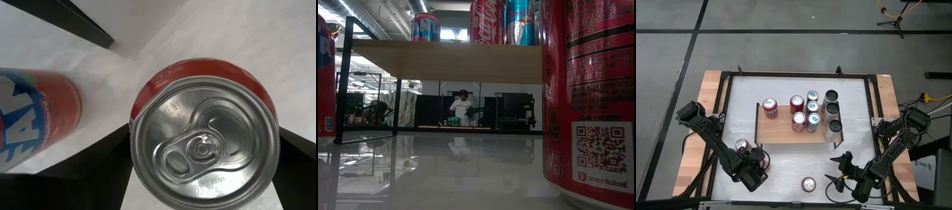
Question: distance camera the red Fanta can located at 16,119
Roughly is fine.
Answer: 11 centimetres.

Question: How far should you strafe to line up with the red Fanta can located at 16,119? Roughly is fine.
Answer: 9 centimetres to the left.

